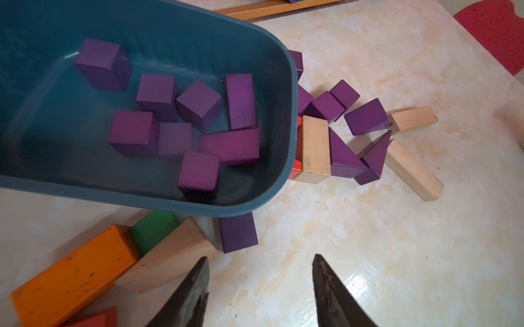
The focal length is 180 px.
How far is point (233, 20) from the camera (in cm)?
16.8
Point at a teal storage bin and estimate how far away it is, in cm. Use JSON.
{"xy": [59, 158], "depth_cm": 15.8}
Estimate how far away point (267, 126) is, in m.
0.198
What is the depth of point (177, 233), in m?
0.133
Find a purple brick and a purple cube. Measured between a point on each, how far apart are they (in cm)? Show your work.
Purple brick: at (199, 102), depth ~ 17.1 cm
Purple cube: at (102, 64), depth ~ 16.6 cm
Gap across the image ~ 9.2 cm
Depth gap = 17.1 - 16.6 = 0.5 cm
Total distance = sqrt(gap across the image**2 + depth gap**2) = sqrt(9.2**2 + 0.5**2) = 9.2 cm
